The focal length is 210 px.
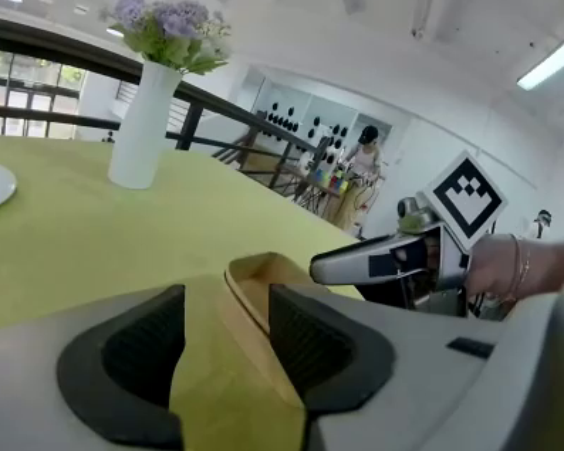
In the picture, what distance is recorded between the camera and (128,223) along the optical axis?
0.257 meters

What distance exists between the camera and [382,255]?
19.9 centimetres

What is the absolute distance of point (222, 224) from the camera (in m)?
0.402

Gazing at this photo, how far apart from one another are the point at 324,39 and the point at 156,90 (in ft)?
13.708

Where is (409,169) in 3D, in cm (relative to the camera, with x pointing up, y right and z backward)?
(88.5, 228.9, -360.9)

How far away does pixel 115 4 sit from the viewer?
0.444 ft

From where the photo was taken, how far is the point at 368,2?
229.2 cm

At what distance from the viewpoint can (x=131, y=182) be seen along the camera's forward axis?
32.4 centimetres

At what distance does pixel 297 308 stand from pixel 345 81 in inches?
158.98

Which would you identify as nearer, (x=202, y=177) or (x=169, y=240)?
(x=169, y=240)

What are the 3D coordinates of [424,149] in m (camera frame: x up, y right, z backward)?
(1.175, 2.513, -3.407)

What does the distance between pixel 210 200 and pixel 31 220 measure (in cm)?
34.9

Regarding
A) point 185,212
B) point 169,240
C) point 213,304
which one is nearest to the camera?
point 213,304

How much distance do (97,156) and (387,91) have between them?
3.959 meters

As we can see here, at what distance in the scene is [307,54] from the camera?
10.284 ft

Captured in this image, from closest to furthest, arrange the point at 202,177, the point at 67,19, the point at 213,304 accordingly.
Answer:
1. the point at 213,304
2. the point at 202,177
3. the point at 67,19

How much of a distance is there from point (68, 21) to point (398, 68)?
6940 millimetres

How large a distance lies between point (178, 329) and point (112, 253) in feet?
0.627

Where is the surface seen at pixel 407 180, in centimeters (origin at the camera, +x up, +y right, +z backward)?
(70.0, 224.0, -367.5)

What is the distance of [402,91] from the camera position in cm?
294.1

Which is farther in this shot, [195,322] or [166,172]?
[166,172]

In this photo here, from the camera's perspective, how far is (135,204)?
302 millimetres

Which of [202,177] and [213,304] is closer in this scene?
[213,304]
